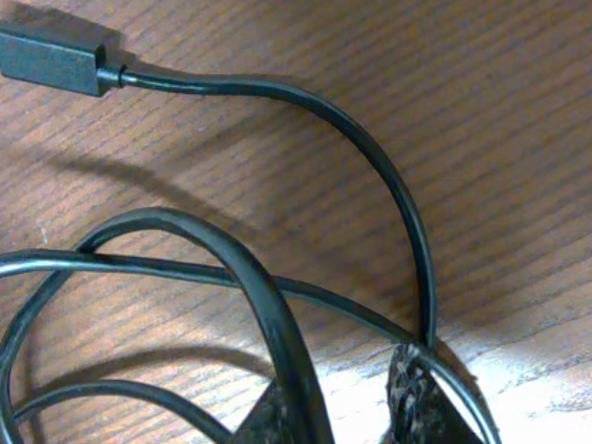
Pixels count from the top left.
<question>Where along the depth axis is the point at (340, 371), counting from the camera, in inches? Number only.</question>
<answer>5.1</answer>
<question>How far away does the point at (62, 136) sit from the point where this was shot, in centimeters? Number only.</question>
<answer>14.8</answer>
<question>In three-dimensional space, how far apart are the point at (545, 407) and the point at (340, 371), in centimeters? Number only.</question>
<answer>5.6</answer>
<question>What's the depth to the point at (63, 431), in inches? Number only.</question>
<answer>5.9</answer>
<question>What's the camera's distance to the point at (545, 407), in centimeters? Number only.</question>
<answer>11.7</answer>
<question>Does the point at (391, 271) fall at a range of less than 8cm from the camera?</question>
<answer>nope</answer>
